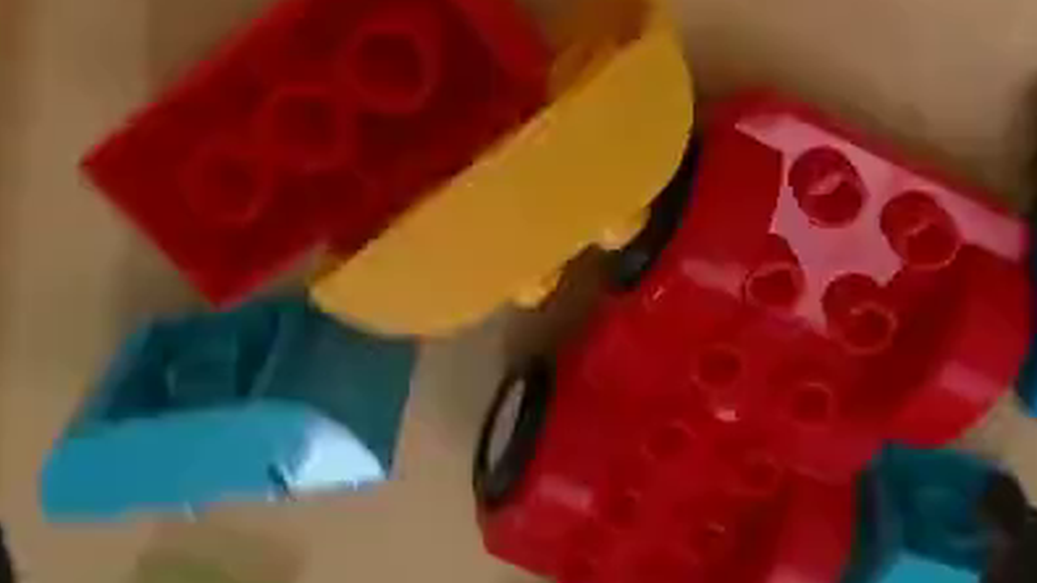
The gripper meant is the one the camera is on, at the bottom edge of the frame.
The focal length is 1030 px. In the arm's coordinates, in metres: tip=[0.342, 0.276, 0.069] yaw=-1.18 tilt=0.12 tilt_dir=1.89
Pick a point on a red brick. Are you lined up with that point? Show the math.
Red brick: pixel (329, 103)
Where the gripper would land: (546, 267)
Gap right in the picture ≈ -0.031 m
Gap up in the picture ≈ 0.021 m
Picture right, in the arm's axes = (cos(yaw), sin(yaw)) = (cos(-1.18), sin(-1.18)) = (0.381, -0.925)
Picture up, in the arm's axes = (-sin(yaw), cos(yaw)) = (0.925, 0.381)
Move = gap right * picture right + gap up * picture up = -0.031 * (0.381, -0.925) + 0.021 * (0.925, 0.381) = (0.008, 0.037) m
Goal = tip + move = (0.342, 0.276) + (0.008, 0.037) = (0.350, 0.313) m
Distance to move = sqrt(0.008^2 + 0.037^2) = 0.038 m
Lined up (within 0.02 m)? 0.038 >= 0.02, so no
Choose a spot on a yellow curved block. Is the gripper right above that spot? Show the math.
Yellow curved block: pixel (529, 174)
Where the gripper would land: (546, 267)
Gap right in the picture ≈ -0.003 m
Gap up in the picture ≈ 0.014 m
Picture right, in the arm's axes = (cos(yaw), sin(yaw)) = (cos(-1.18), sin(-1.18)) = (0.381, -0.925)
Picture up, in the arm's axes = (-sin(yaw), cos(yaw)) = (0.925, 0.381)
Move = gap right * picture right + gap up * picture up = -0.003 * (0.381, -0.925) + 0.014 * (0.925, 0.381) = (0.012, 0.008) m
Goal = tip + move = (0.342, 0.276) + (0.012, 0.008) = (0.354, 0.284) m
Distance to move = sqrt(0.012^2 + 0.008^2) = 0.014 m
Lined up (within 0.02 m)? 0.014 < 0.02, so yes
